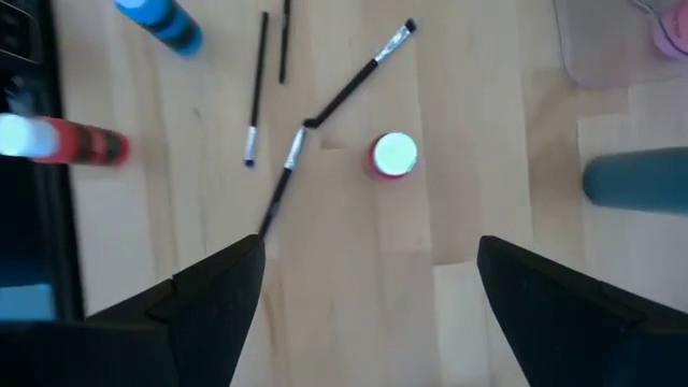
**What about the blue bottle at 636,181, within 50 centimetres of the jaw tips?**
Yes.

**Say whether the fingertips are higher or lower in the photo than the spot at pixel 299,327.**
Higher.

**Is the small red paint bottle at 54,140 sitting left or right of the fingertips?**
Left.

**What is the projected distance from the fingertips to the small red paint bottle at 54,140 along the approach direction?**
0.144 metres.

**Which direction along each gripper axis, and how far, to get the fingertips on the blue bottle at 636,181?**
Right by 0.209 metres / down by 0.028 metres / forward by 0.150 metres.

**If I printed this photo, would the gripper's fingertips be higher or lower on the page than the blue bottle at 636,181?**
Lower.

